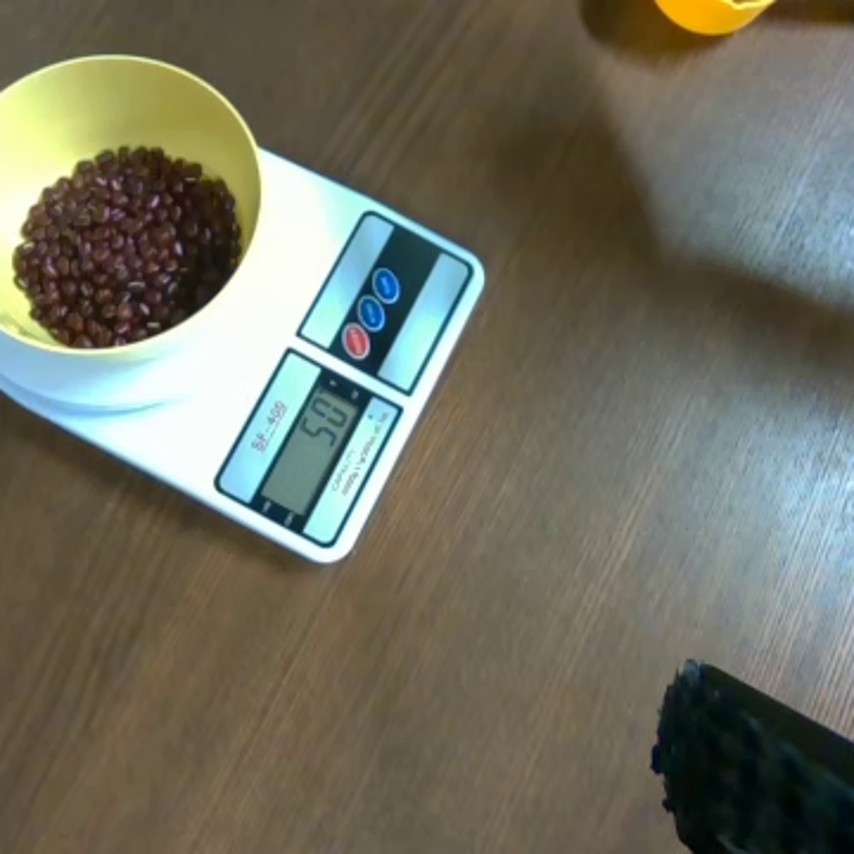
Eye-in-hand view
<question>How far off is the bowl at x=103, y=103 from whoever took this picture? Answer in a sentence.</question>
<answer>The distance from the camera to the bowl at x=103, y=103 is 30.7cm.</answer>
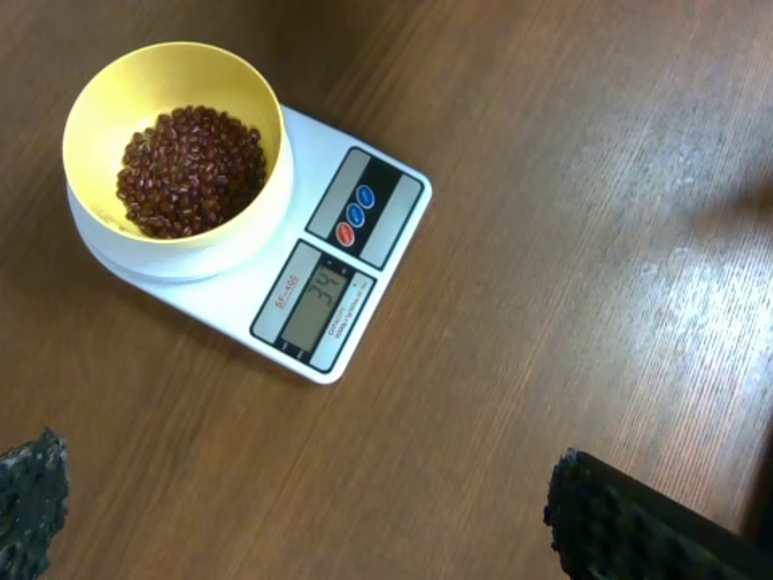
<question>How far off is the scale at x=292, y=303 from whoever took this picture? Answer in a sentence.</question>
<answer>The distance from the camera to the scale at x=292, y=303 is 32.3cm.</answer>
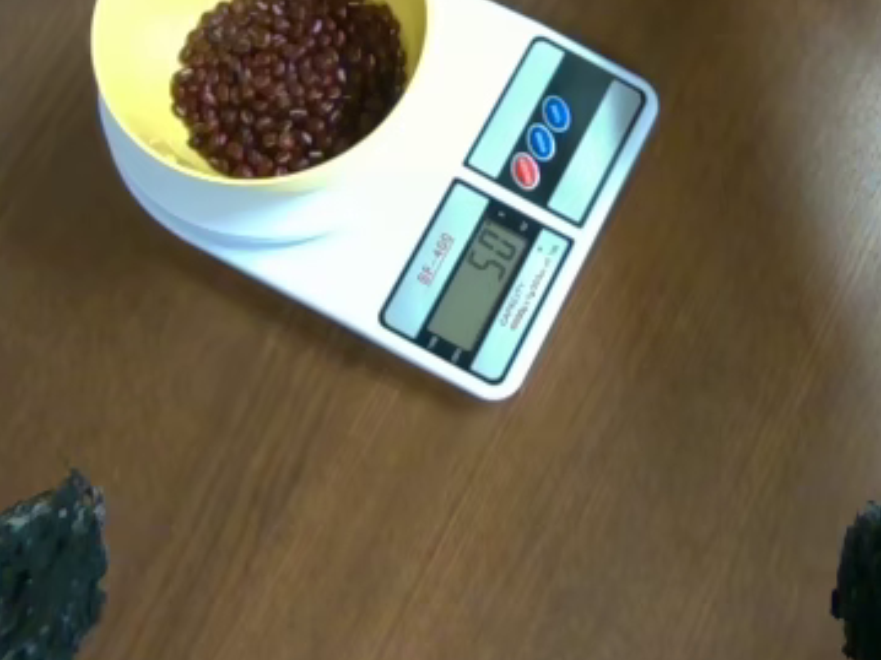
<question>How far off is the scale at x=430, y=256 from whoever took this picture? Answer in a sentence.</question>
<answer>The distance from the camera to the scale at x=430, y=256 is 32.1cm.</answer>
